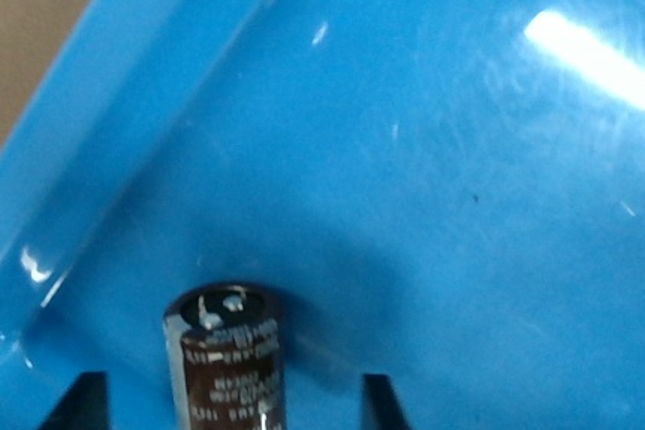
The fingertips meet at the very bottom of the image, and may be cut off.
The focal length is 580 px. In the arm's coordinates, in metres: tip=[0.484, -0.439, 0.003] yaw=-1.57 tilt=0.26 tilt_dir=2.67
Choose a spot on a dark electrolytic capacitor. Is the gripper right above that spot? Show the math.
Dark electrolytic capacitor: at (223, 337)
Where the gripper would land: (233, 417)
Gap right in the image ≈ 0.003 m
Gap up in the image ≈ 0.039 m
Image right, in the arm's axes = (cos(yaw), sin(yaw)) = (cos(-1.57), sin(-1.57)) = (0.001, -1.000)
Image up, in the arm's axes = (-sin(yaw), cos(yaw)) = (1.000, 0.001)
Move = gap right × image right + gap up × image up = 0.003 × (0.001, -1.000) + 0.039 × (1.000, 0.001) = (0.039, -0.003) m
Target = tip + move = (0.484, -0.439) + (0.039, -0.003) = (0.523, -0.442) m
Length of the move = √(0.039² + (-0.003)²) = 0.039 m
Lined up (within 0.02 m)? 0.039 ≥ 0.02, so no
